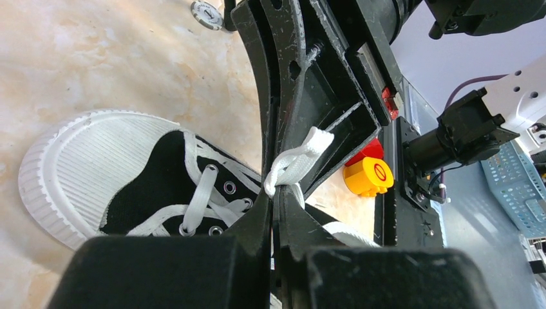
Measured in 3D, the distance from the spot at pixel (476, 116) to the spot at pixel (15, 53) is 0.494 m.
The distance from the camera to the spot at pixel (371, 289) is 0.030 m.
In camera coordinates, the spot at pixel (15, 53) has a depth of 0.177 m.
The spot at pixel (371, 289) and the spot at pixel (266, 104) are 0.141 m apart.
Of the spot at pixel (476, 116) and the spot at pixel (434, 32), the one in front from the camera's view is the spot at pixel (434, 32).
